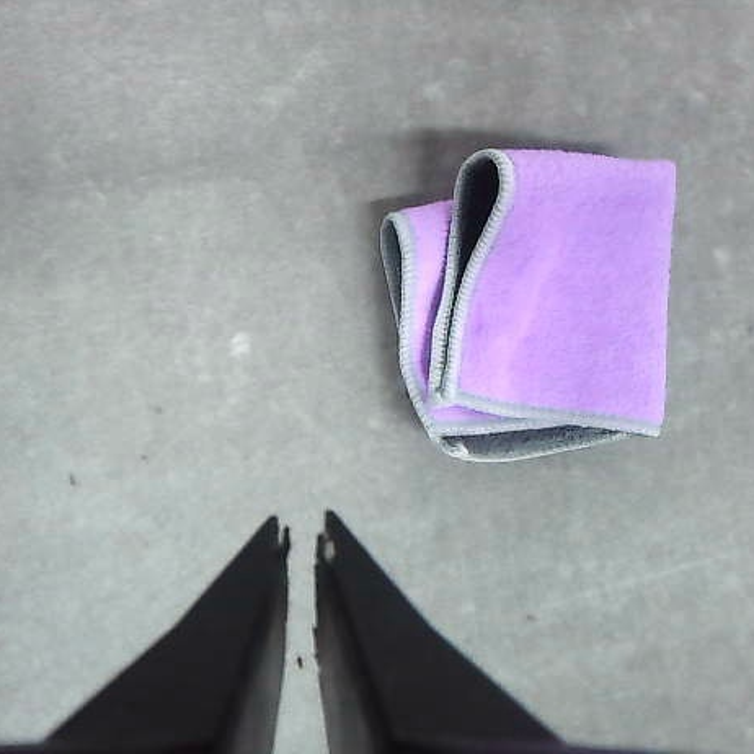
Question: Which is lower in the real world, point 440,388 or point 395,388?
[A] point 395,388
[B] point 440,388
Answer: [A]

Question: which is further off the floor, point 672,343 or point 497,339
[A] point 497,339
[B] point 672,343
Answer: [A]

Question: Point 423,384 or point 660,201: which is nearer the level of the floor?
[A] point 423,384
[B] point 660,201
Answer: [A]

